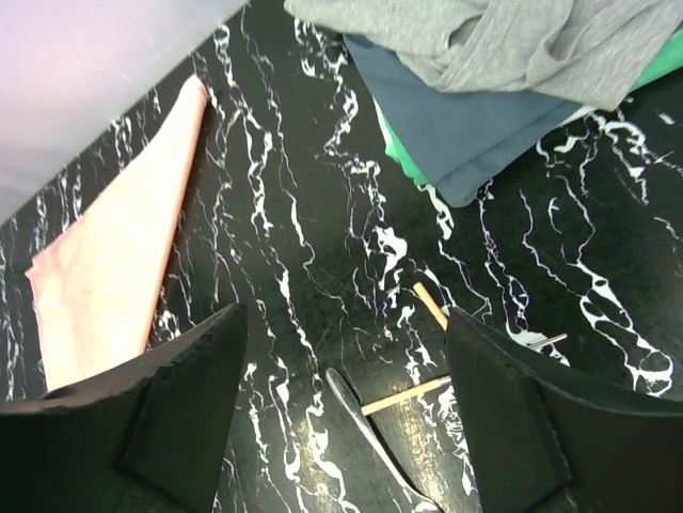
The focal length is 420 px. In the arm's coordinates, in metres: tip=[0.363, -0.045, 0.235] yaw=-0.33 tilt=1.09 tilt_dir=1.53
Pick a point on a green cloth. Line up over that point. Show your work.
Green cloth: pixel (667, 61)
Spot straight below the gripper: (478, 318)
Error right in the image ~ 0.137 m
Error up in the image ~ 0.165 m
Image right, in the arm's axes = (cos(yaw), sin(yaw)) = (cos(-0.33), sin(-0.33)) = (0.946, -0.324)
Image up, in the arm's axes = (-sin(yaw), cos(yaw)) = (0.324, 0.946)
Move = error right * image right + error up * image up = 0.137 * (0.946, -0.324) + 0.165 * (0.324, 0.946) = (0.183, 0.112) m
Goal = tip + move = (0.363, -0.045) + (0.183, 0.112) = (0.546, 0.067) m
Distance to move = sqrt(0.183**2 + 0.112**2) = 0.215 m
Lined up already (within 0.02 m)? 0.215 >= 0.02, so no
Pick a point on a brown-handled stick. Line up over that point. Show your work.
Brown-handled stick: pixel (370, 408)
Spot straight below the gripper: (478, 318)
Error right in the image ~ -0.098 m
Error up in the image ~ -0.078 m
Image right, in the arm's axes = (cos(yaw), sin(yaw)) = (cos(-0.33), sin(-0.33)) = (0.946, -0.324)
Image up, in the arm's axes = (-sin(yaw), cos(yaw)) = (0.324, 0.946)
Move = error right * image right + error up * image up = -0.098 * (0.946, -0.324) + (-0.078) * (0.324, 0.946) = (-0.118, -0.042) m
Goal = tip + move = (0.363, -0.045) + (-0.118, -0.042) = (0.245, -0.087) m
Distance to move = sqrt((-0.118)**2 + (-0.042)**2) = 0.125 m
Lined up already (within 0.02 m)? 0.125 >= 0.02, so no
